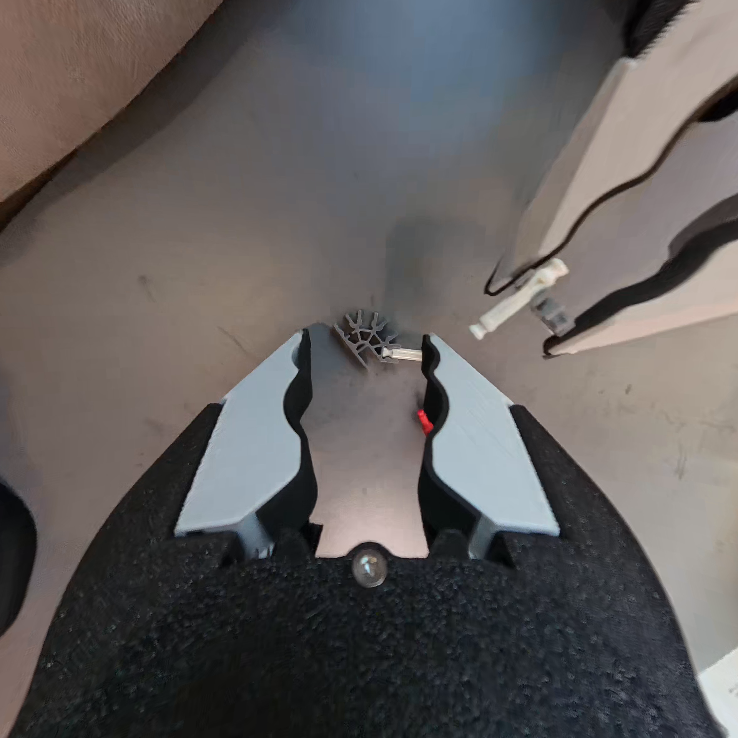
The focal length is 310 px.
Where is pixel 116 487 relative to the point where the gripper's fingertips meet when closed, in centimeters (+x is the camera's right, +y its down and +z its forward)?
(-13.4, 7.7, 1.1)

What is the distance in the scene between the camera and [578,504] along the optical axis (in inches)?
2.59

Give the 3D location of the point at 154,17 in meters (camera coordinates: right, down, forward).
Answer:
(-0.068, -0.112, 0.099)

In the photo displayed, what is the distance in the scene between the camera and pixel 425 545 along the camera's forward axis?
0.20 meters

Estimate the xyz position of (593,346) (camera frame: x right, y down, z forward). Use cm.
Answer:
(7.8, -0.8, 10.8)

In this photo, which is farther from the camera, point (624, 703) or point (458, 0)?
point (458, 0)

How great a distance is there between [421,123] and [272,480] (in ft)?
0.51

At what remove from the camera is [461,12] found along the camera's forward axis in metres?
0.13

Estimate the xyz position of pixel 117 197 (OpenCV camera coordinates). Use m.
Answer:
(-0.107, -0.073, 0.132)

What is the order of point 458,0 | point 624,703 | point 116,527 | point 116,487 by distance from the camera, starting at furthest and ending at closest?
point 116,487 → point 458,0 → point 116,527 → point 624,703

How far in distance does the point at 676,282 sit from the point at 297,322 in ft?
0.45

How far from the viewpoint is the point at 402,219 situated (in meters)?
0.15

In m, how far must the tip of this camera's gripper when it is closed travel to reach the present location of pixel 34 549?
0.21

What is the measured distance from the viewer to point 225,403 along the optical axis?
0.304 feet

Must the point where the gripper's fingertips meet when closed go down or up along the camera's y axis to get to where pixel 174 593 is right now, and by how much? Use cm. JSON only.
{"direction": "down", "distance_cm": 5.2}

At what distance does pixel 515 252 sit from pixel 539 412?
110mm

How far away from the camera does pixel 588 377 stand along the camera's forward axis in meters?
0.18

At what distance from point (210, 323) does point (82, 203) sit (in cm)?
6.8

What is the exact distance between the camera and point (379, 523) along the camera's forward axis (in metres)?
0.19

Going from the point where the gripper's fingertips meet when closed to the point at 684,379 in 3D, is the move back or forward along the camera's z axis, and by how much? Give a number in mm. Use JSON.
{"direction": "forward", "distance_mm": 31}

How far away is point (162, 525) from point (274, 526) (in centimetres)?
2.2

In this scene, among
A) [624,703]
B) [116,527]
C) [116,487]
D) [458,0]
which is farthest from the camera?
[116,487]

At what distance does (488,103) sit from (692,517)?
0.29 m

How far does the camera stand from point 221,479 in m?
0.07

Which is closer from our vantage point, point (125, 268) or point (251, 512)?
point (251, 512)

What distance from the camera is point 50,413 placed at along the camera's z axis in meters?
0.15

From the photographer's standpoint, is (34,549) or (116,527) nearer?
(116,527)
